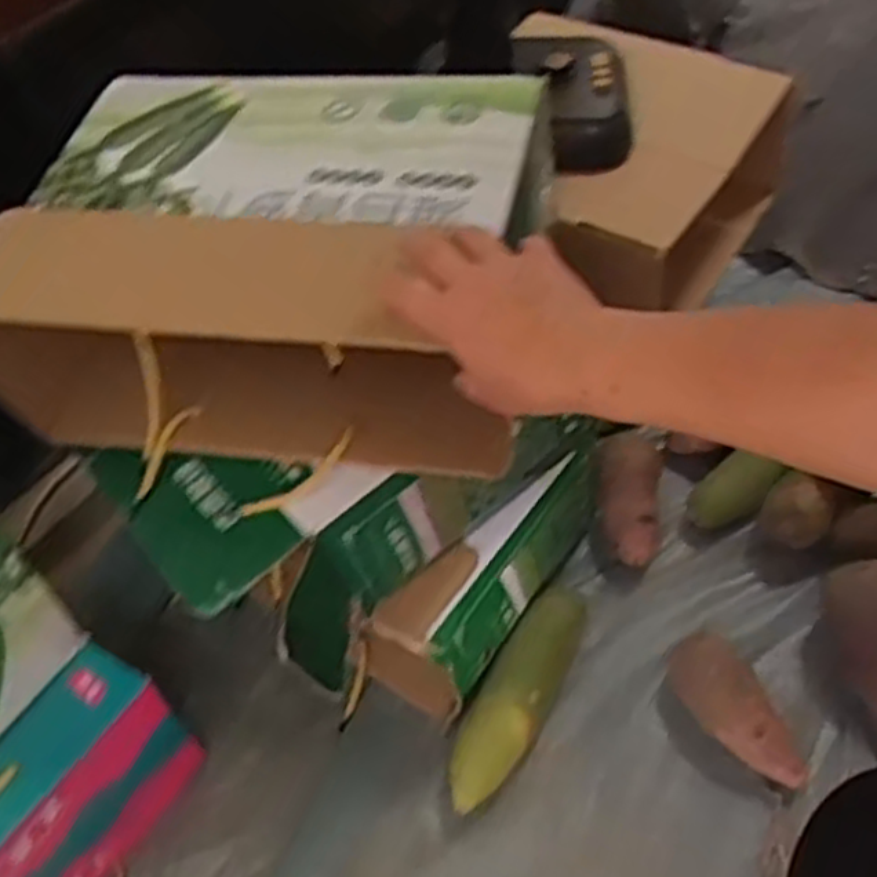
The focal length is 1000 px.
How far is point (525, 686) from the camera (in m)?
0.81
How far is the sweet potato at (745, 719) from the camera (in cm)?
81.0
